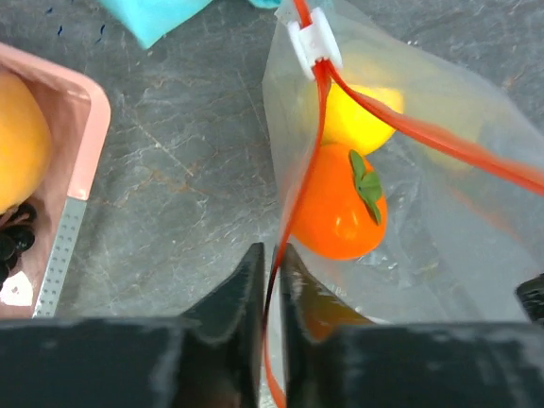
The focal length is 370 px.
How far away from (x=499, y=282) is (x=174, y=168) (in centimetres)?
39.7

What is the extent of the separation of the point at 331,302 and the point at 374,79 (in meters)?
0.300

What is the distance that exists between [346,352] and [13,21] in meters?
0.312

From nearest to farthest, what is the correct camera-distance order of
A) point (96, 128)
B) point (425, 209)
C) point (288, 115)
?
point (96, 128) → point (288, 115) → point (425, 209)

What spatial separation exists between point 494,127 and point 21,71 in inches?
16.90

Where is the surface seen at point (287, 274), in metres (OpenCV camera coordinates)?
(0.005, 0.021, 0.110)

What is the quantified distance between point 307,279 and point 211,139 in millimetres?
219

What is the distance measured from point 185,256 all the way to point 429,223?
0.829 feet

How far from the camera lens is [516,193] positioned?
42.2 centimetres

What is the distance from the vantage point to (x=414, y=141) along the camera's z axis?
0.366 metres

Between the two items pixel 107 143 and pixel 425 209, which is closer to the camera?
pixel 107 143

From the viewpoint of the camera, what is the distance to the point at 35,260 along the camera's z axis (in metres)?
0.272

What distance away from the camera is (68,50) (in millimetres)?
261

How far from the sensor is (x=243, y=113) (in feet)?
1.009

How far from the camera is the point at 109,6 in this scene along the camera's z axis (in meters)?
0.239

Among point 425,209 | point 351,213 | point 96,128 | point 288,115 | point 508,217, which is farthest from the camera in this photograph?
point 508,217

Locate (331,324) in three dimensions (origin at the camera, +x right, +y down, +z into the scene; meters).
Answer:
(0.012, 0.024, 0.074)

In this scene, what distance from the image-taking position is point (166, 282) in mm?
309

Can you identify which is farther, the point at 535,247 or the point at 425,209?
the point at 535,247

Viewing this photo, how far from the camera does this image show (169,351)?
0.112 feet

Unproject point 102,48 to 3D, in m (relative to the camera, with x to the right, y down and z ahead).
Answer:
(-0.124, -0.113, 0.268)

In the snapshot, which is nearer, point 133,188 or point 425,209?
point 133,188

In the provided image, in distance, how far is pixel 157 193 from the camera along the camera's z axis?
29.6cm
